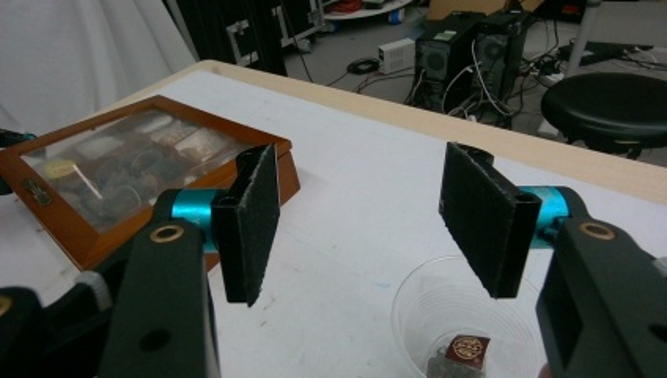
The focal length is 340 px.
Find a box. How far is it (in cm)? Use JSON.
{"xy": [88, 174], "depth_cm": 36.3}
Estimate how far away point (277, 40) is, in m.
1.515
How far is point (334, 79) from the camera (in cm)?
215.5
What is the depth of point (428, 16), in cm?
235.8
